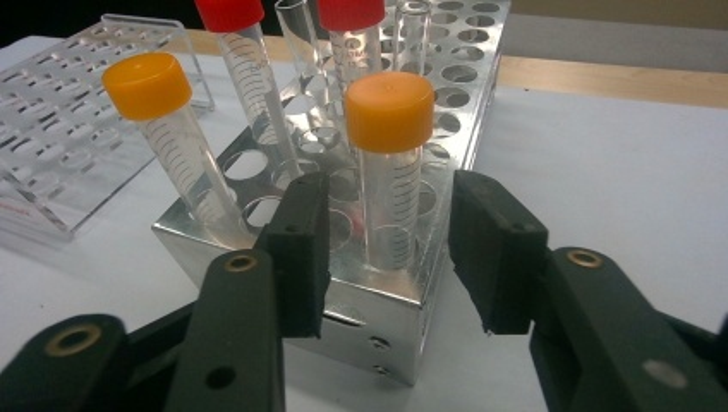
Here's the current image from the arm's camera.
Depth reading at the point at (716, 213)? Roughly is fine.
214 millimeters
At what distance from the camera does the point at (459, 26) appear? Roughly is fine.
235 millimeters
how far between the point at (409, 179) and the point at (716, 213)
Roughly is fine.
226 millimeters
